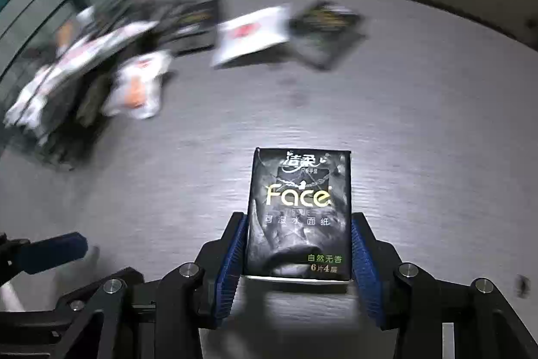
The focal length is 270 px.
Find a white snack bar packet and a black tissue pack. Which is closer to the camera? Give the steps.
White snack bar packet: pixel (135, 93), depth ≈ 19.8 cm
Black tissue pack: pixel (300, 198), depth ≈ 11.8 cm
Depths: 11.8 < 19.8
Closer to the camera: black tissue pack
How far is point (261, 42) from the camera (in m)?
0.196
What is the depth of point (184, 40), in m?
0.220
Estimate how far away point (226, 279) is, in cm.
7.8
